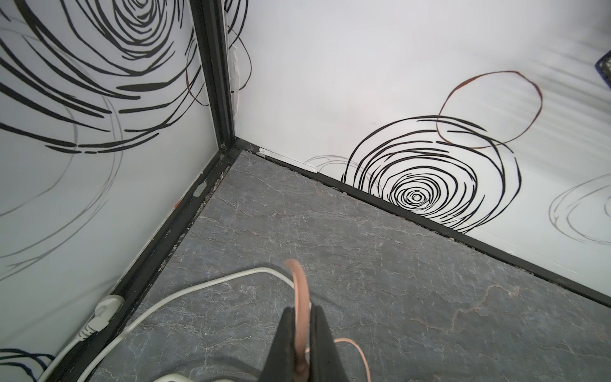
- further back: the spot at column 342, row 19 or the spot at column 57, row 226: spot at column 342, row 19
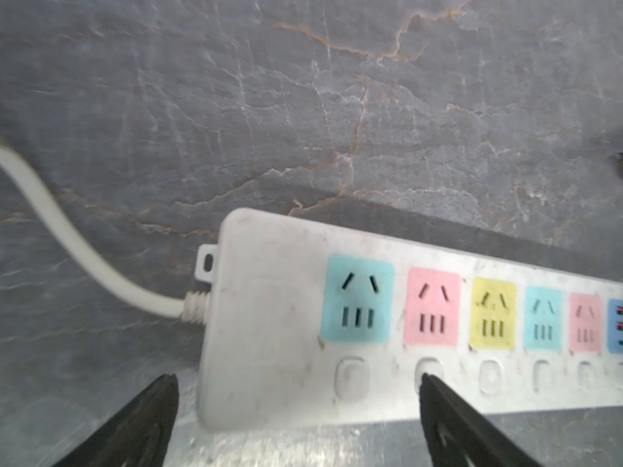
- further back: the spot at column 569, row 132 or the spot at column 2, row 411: spot at column 569, row 132
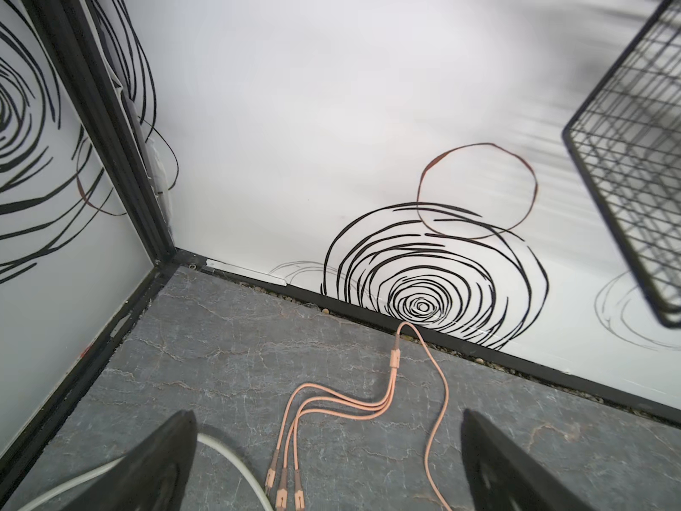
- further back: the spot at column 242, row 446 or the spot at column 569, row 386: spot at column 569, row 386
